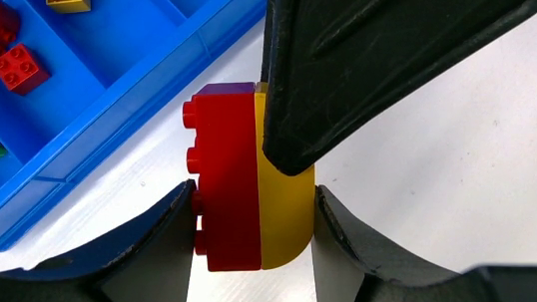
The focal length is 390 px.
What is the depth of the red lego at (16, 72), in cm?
32.8
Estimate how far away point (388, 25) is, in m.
0.10
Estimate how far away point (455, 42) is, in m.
0.09
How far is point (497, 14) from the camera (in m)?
0.09
